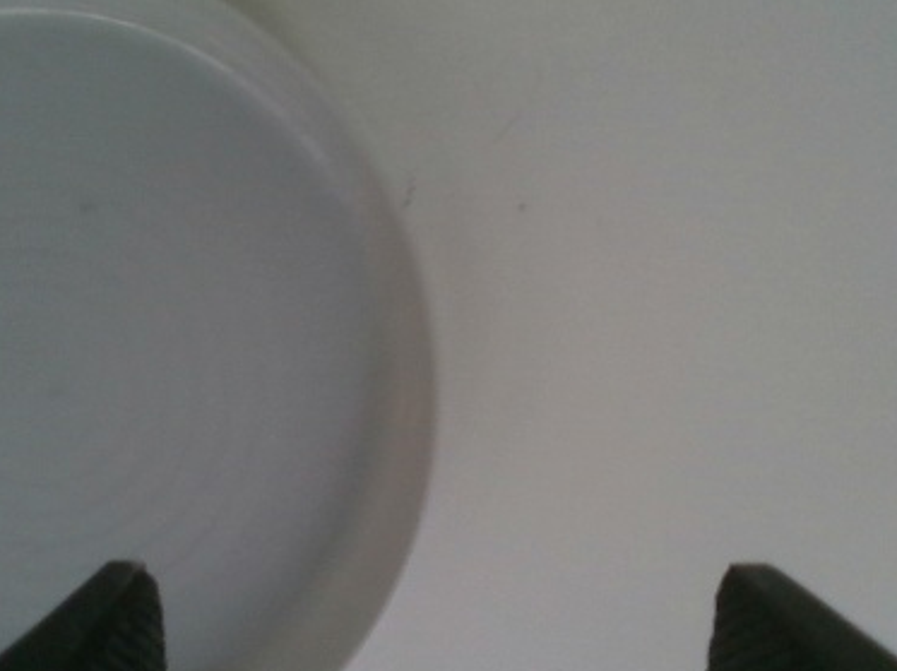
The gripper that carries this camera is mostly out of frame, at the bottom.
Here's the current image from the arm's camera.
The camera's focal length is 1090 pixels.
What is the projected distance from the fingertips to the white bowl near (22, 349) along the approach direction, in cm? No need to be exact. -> 13 centimeters
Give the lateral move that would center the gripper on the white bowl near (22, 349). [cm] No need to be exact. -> 9 centimeters left
